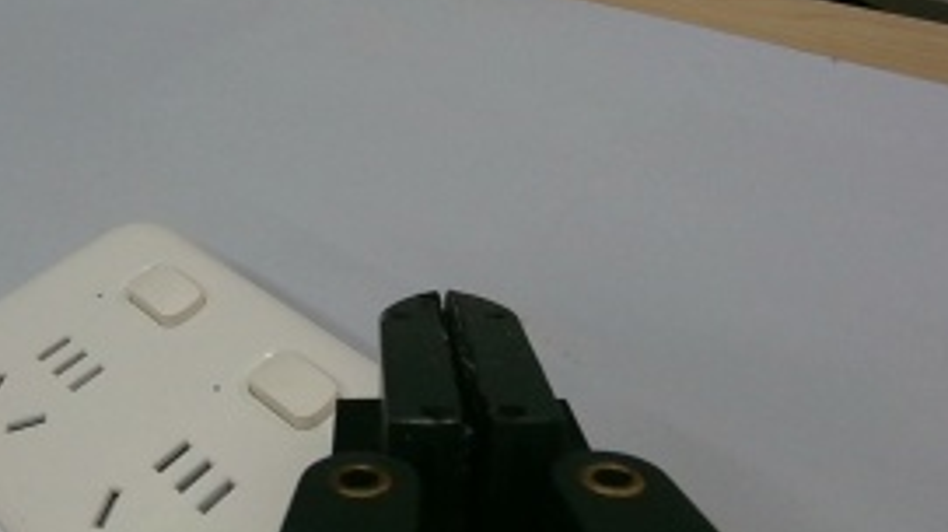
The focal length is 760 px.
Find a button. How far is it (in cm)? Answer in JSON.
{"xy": [292, 386], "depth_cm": 14.6}
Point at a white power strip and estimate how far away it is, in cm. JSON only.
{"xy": [117, 404], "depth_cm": 14.8}
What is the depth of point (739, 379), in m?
0.177
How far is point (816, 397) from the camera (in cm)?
17.2
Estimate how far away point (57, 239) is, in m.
0.232
